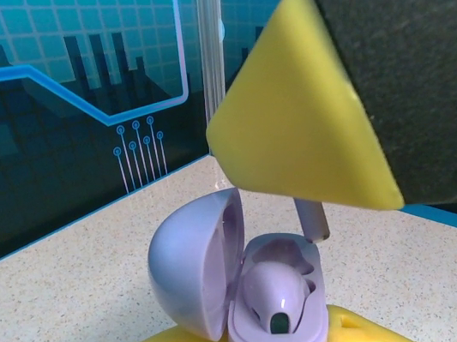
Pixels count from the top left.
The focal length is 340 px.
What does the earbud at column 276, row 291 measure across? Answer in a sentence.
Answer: To fit around the earbud at column 276, row 291, the fingers should spread 1.4 cm.
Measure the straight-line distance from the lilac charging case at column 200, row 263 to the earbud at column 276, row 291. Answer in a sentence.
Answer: The distance from the lilac charging case at column 200, row 263 to the earbud at column 276, row 291 is 1.7 cm.
